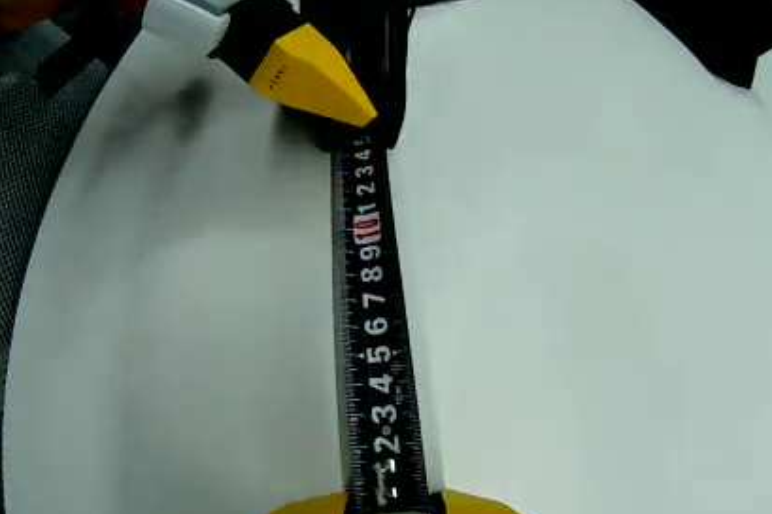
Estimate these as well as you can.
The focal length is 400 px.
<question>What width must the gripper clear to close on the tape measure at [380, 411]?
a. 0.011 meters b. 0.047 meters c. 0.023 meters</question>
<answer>c.</answer>
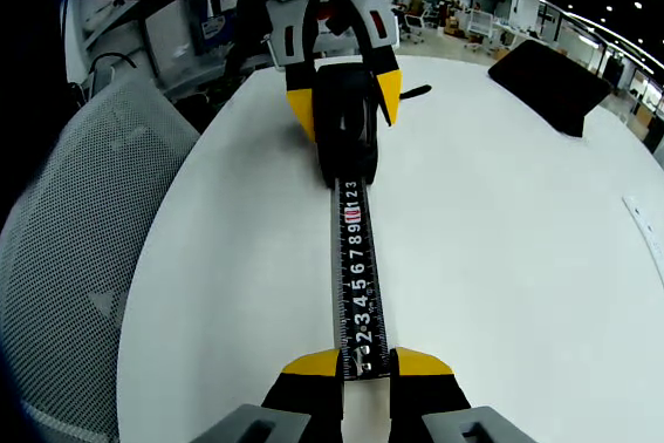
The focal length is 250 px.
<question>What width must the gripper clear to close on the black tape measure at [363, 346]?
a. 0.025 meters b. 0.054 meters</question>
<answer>a.</answer>
